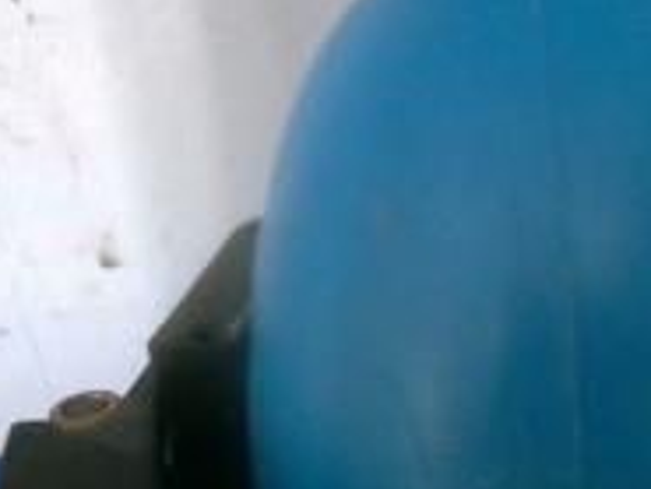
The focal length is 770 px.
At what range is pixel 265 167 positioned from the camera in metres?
0.28

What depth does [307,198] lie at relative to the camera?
0.07 meters

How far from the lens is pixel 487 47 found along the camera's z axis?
0.234ft

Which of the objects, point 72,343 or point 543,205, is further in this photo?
point 72,343

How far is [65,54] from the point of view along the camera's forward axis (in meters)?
0.28

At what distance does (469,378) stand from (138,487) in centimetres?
2.9

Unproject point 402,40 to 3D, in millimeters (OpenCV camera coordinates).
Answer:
(8, -20, 75)

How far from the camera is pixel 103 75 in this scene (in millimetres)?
285

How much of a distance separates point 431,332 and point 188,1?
0.23 metres

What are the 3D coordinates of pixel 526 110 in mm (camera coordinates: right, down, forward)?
(18, -12, 68)

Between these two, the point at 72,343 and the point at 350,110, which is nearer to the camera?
the point at 350,110

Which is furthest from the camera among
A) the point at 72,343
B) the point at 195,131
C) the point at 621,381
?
the point at 72,343

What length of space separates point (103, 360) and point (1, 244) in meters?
0.06

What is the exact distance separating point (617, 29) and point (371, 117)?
0.03 metres

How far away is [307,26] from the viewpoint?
26.4 cm

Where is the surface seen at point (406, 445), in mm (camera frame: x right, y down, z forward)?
(7, 17, 64)

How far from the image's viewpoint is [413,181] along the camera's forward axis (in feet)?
0.23

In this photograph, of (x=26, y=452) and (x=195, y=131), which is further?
(x=195, y=131)

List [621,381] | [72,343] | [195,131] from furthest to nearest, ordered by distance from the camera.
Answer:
[72,343]
[195,131]
[621,381]

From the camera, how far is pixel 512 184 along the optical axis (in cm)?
6.7

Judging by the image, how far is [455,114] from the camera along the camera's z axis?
0.07 m

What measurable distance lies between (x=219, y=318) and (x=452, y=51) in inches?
1.42
